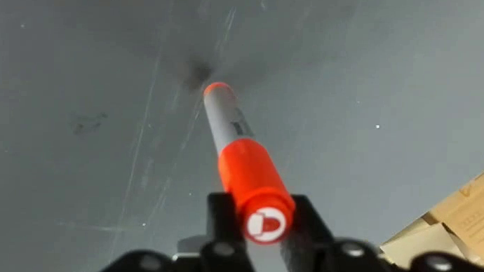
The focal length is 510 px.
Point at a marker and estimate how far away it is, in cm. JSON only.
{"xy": [248, 174], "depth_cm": 16.7}
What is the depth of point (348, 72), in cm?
31.0
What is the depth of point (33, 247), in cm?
31.9
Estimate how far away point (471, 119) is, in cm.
37.3
